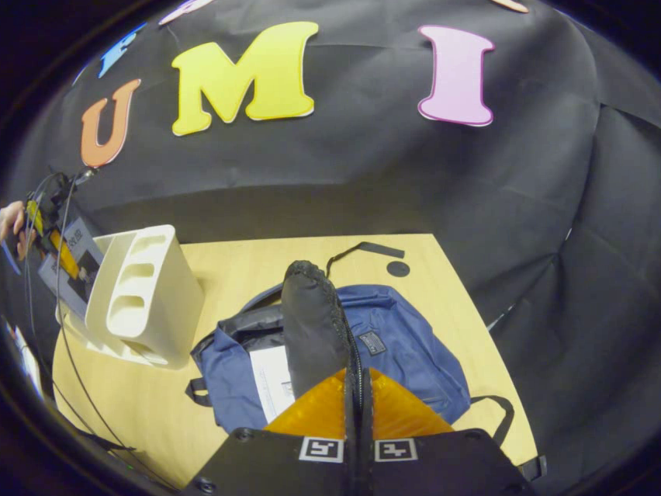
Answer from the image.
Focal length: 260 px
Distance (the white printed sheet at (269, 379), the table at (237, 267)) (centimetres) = 35.7
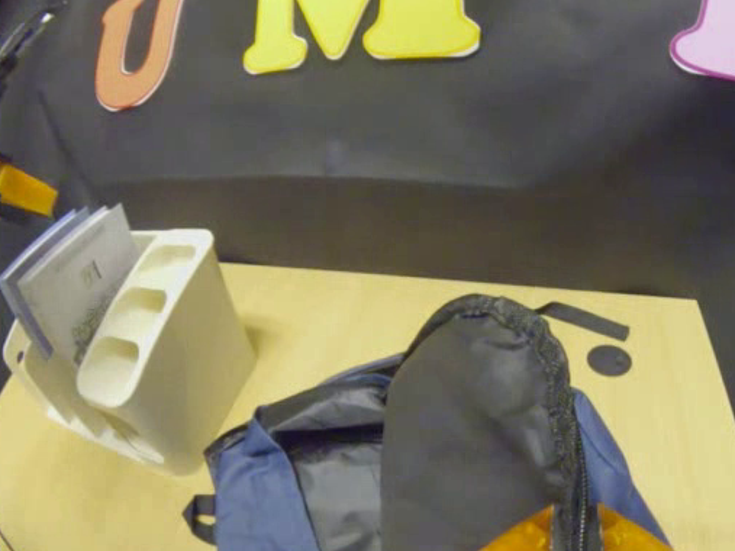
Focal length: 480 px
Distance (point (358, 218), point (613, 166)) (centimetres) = 36.3
